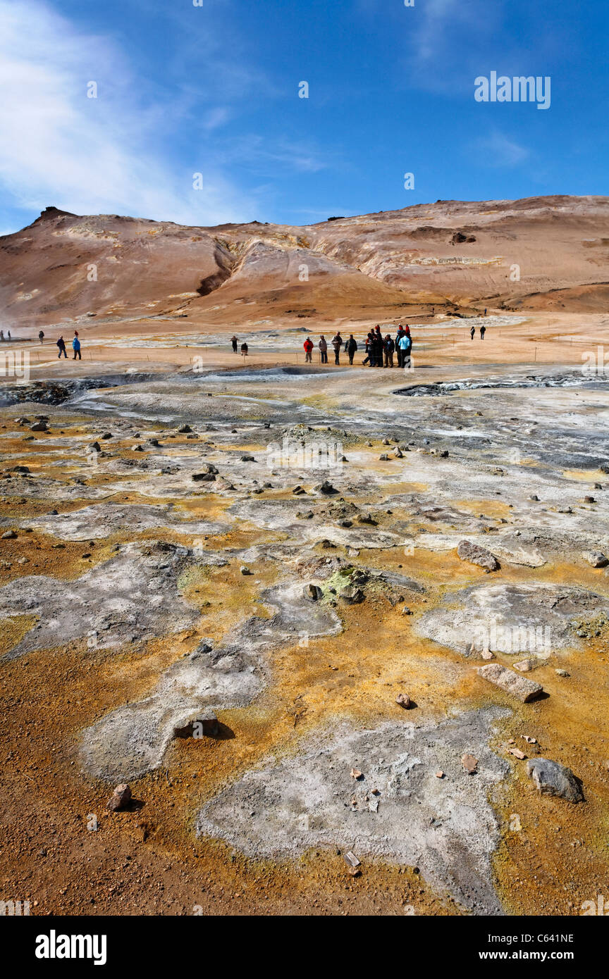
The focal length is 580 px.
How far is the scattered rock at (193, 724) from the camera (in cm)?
374.2
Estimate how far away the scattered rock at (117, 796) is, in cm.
320.1
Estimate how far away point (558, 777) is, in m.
3.309
